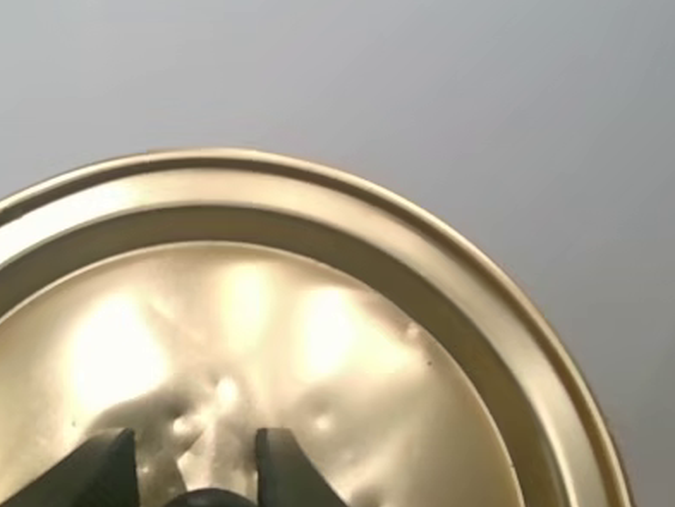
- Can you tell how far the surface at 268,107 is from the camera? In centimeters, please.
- 46.8 cm from the camera.
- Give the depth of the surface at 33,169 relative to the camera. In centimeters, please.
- It's about 44.6 cm away.
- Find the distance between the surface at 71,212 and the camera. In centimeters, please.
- 14.2 cm, roughly.
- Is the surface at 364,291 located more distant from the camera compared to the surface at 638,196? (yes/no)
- no
